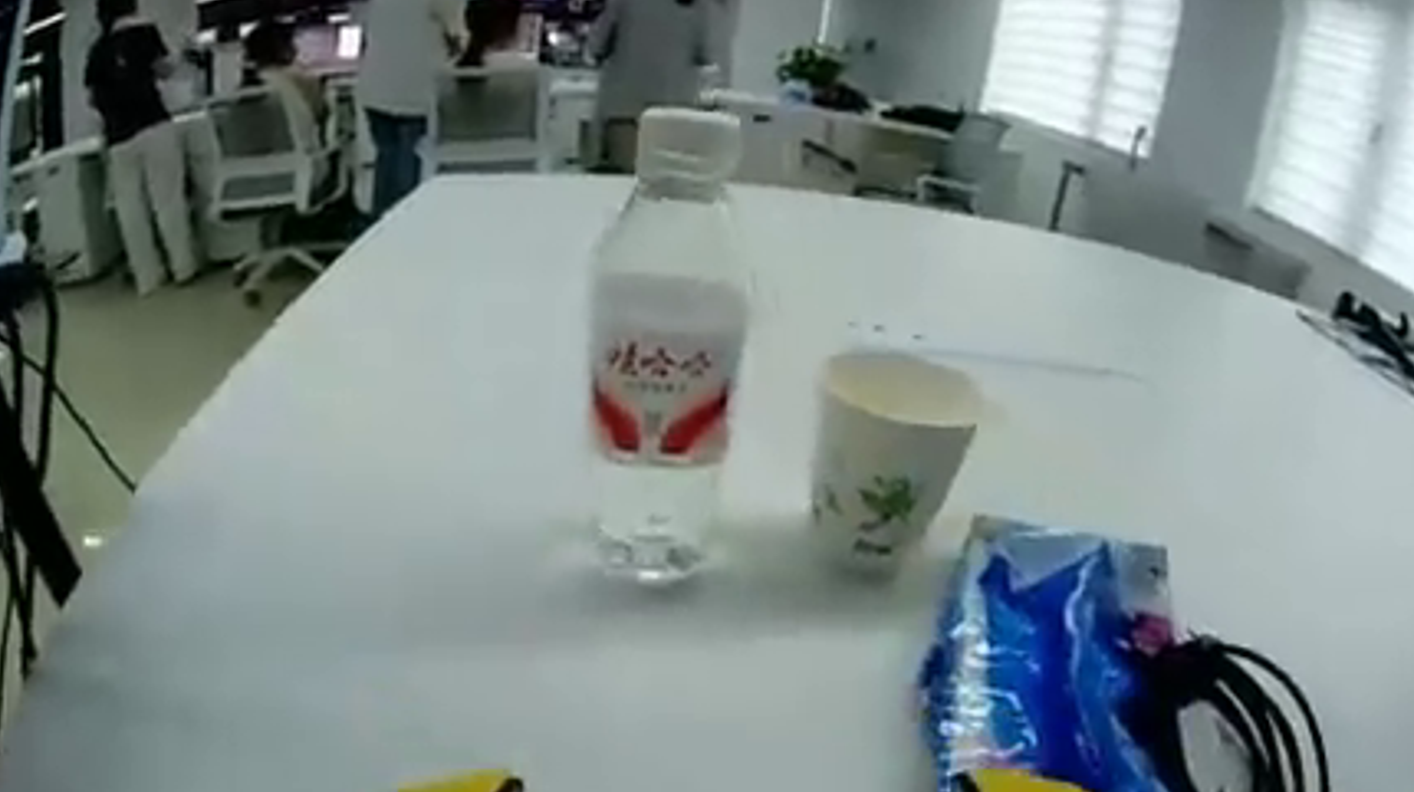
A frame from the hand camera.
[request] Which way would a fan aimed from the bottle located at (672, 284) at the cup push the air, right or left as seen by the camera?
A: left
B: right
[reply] B: right
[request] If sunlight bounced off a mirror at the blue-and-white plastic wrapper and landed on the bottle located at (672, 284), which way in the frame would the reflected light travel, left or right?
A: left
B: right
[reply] A: left
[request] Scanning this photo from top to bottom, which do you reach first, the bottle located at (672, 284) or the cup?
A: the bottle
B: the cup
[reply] A: the bottle
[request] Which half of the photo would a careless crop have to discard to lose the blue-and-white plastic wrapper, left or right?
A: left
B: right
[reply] B: right
